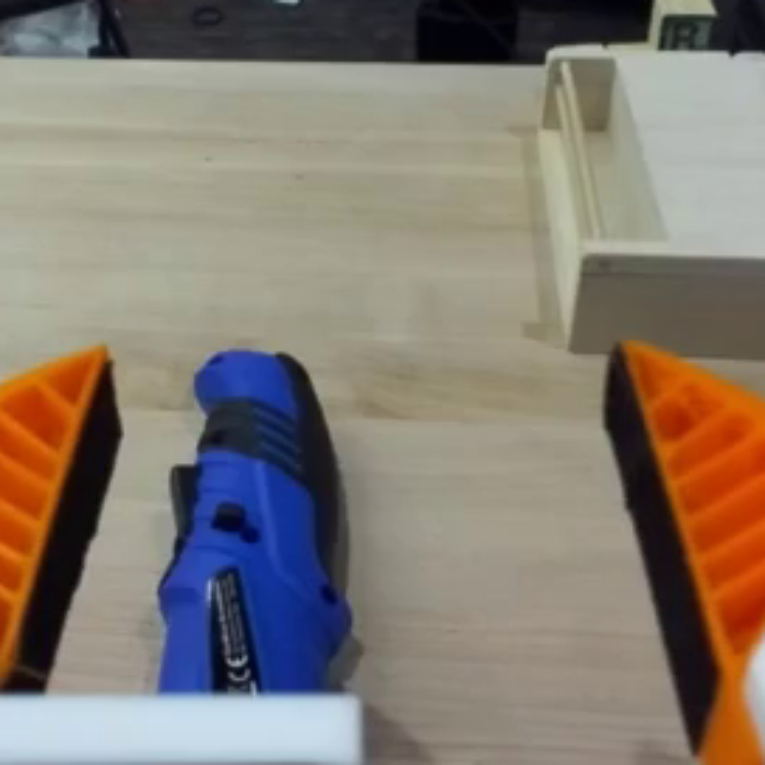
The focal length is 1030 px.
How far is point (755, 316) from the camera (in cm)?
41.3
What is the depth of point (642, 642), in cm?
32.4
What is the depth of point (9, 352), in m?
0.436
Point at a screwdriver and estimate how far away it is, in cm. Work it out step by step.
Location: (248, 561)
Edges: (175, 521), (341, 521)
Size in pixels = 341 - 175 = 166 px
Physical size ≈ 5.3 cm
Depth = focal length · physical size / size in pixels = 1030 · 5.3 / 166 = 32.9 cm
